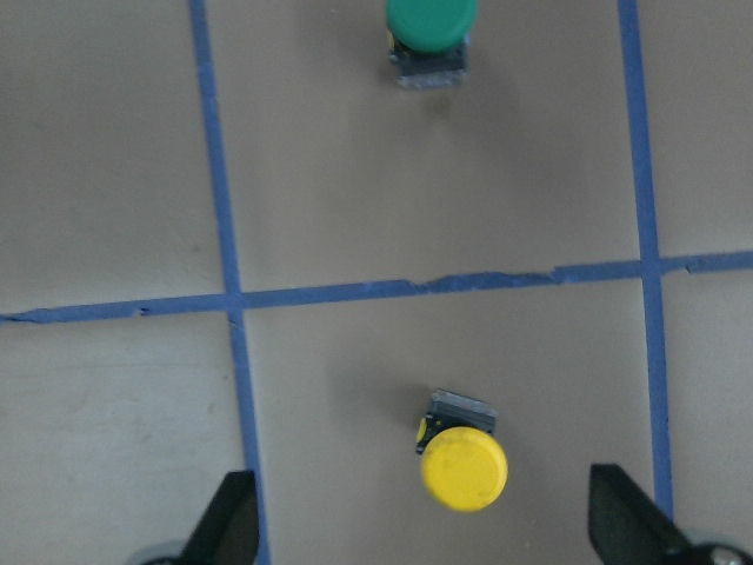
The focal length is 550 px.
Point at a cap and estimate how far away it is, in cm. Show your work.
Pixel: (464, 464)
Edges: (426, 450), (503, 488)
Size in pixels = √((503 - 426)² + (488 - 450)²) = 86 px
Actual size ≈ 3.8 cm
Distance from the camera = focal length × actual size / size in pixels = 550 × 3.8 / 86 = 24.3 cm
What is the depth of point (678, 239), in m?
0.296
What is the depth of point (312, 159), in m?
0.313
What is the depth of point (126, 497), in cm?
34.2
